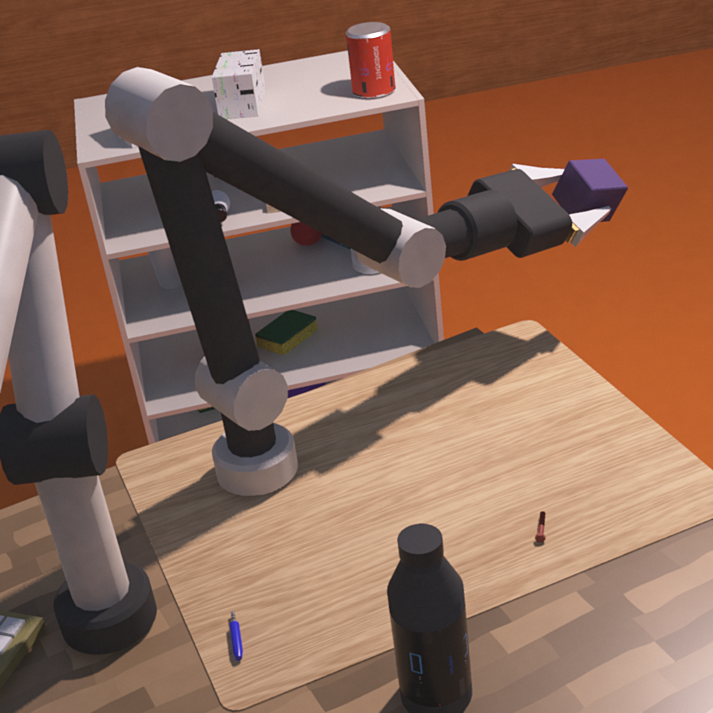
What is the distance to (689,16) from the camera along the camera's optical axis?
14.226 ft

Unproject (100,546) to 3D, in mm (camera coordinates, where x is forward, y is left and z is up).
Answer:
(896, 193, -143)

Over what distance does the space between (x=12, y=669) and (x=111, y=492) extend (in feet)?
0.721

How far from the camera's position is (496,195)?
3.786ft

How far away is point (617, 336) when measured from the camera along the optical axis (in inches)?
112.05

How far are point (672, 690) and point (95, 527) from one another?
1.425 feet

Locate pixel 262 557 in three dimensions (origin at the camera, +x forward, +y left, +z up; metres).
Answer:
(1.004, 0.080, -0.170)

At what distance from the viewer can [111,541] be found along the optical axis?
35.70 inches

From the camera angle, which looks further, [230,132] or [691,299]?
[691,299]

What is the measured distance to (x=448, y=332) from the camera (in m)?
2.946

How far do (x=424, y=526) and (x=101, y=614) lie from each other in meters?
0.287

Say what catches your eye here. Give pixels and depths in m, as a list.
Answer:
- bolt [541, 527]: 0.988 m
- plug [236, 637]: 0.918 m

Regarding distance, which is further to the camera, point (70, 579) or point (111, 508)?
point (111, 508)

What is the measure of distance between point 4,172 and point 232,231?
4.008 feet

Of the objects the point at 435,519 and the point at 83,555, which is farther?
the point at 435,519

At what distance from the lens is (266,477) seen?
3.480 ft

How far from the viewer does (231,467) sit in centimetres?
105.9

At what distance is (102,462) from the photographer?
2.837ft
